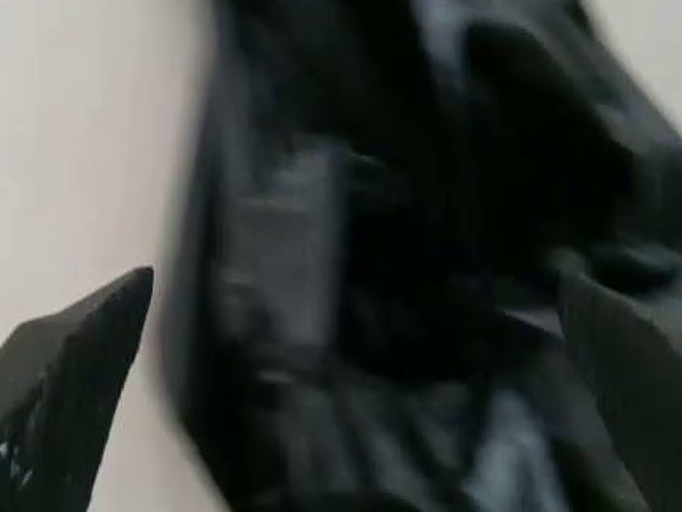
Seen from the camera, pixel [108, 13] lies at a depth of 23.6 centimetres.
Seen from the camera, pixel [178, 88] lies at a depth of 25.4 centimetres.
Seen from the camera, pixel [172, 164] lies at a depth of 25.9 centimetres.
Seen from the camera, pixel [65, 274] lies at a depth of 25.1 centimetres.
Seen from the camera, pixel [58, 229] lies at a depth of 24.5 centimetres.
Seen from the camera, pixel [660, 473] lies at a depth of 9.3 centimetres.
